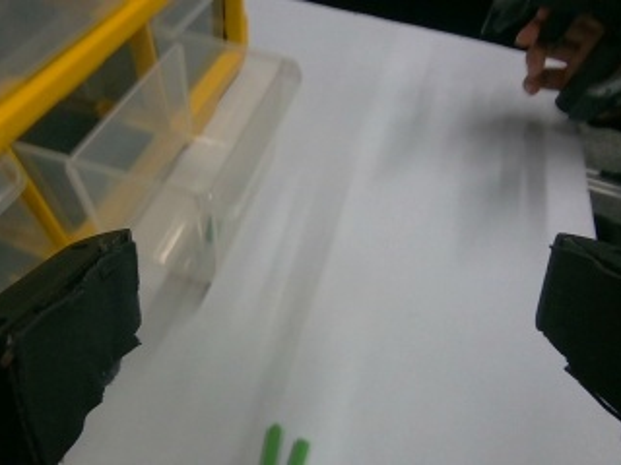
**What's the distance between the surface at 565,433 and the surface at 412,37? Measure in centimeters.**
The direct distance between the surface at 565,433 and the surface at 412,37 works out to 41.4cm.

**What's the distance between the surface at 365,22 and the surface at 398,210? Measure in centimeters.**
The direct distance between the surface at 365,22 and the surface at 398,210 works out to 28.1cm.

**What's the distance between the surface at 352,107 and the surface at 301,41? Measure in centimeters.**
The direct distance between the surface at 352,107 and the surface at 301,41 works out to 11.7cm.

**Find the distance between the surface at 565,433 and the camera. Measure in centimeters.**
Looking through the camera, the surface at 565,433 is about 24.1cm away.

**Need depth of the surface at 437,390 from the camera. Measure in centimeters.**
In camera coordinates, the surface at 437,390 has a depth of 24.6cm.

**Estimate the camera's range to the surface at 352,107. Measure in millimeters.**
The distance between the lens and the surface at 352,107 is 395mm.

